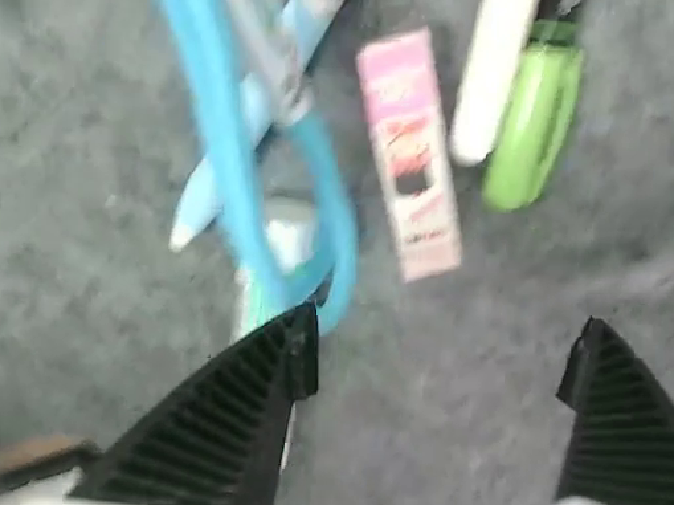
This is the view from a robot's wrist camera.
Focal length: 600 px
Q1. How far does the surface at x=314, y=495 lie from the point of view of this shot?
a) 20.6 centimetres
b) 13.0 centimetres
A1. a) 20.6 centimetres

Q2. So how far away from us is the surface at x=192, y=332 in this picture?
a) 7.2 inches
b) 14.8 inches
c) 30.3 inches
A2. a) 7.2 inches

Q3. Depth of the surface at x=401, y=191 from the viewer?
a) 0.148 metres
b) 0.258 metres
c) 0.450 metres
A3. a) 0.148 metres

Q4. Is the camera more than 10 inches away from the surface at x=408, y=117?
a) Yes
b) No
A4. b) No

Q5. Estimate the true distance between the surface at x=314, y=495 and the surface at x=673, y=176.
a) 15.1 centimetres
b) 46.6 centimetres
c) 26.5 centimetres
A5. a) 15.1 centimetres

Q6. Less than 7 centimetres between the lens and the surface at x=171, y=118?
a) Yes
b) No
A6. b) No

